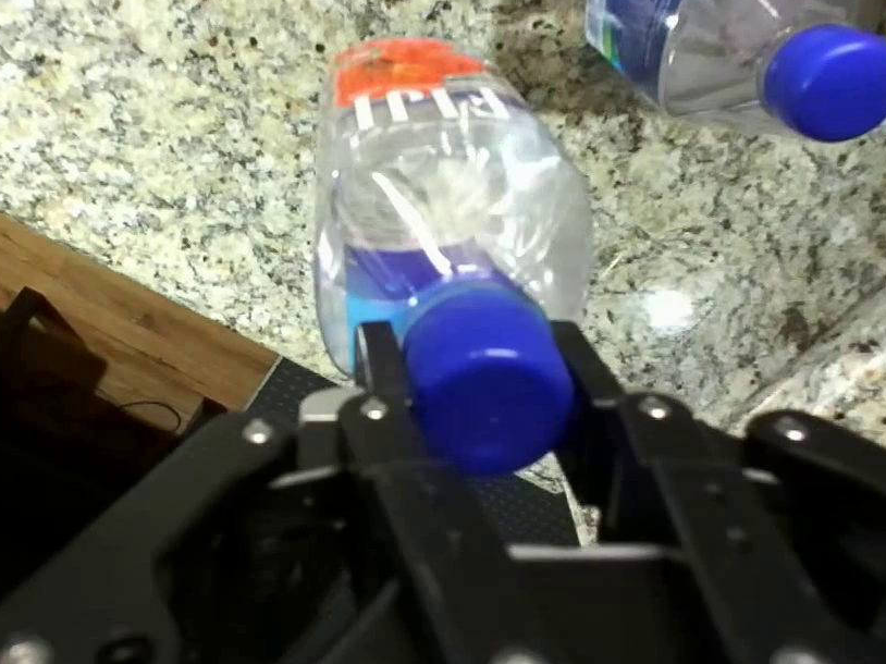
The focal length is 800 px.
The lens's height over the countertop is 40.7 cm.
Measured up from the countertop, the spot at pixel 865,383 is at 11.6 cm.
